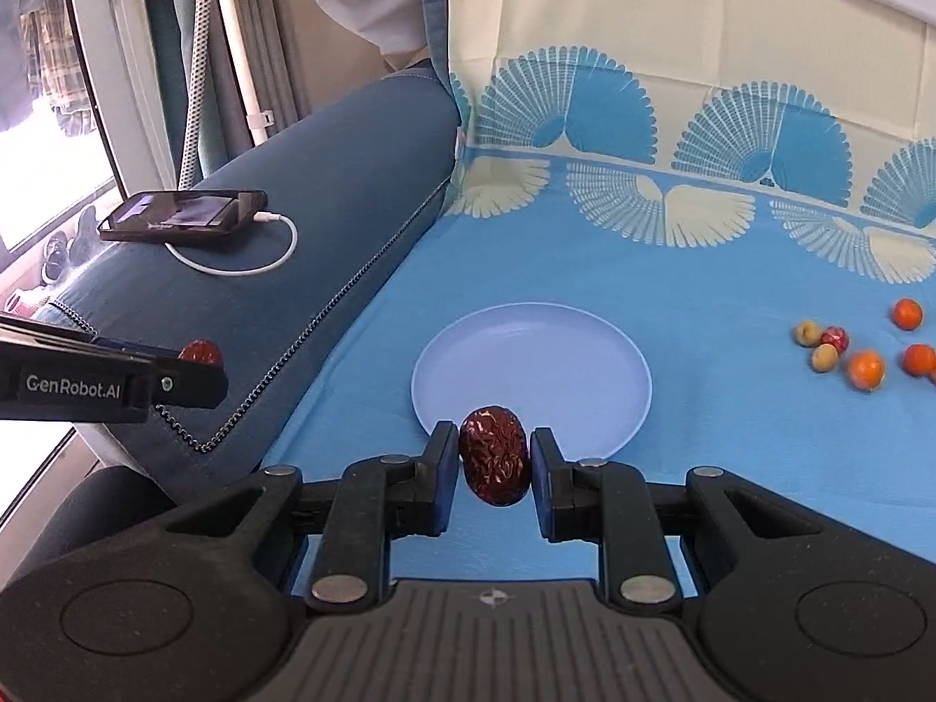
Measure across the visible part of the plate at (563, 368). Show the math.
Physical span: about 20.0 cm
Edge pixels: (421, 354), (650, 398)
Span in pixels = sqrt((650 - 421)^2 + (398 - 354)^2) = 233 px
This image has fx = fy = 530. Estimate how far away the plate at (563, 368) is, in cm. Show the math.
Depth = focal length * physical span / span in pixels = 530 * 20.0 / 233 = 45.5 cm
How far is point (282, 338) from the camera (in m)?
0.429
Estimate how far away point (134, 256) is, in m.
0.356
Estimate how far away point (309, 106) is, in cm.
108.6
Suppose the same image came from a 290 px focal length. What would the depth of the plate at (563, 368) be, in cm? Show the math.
Depth = focal length * physical span / span in pixels = 290 * 20.0 / 233 = 24.9 cm
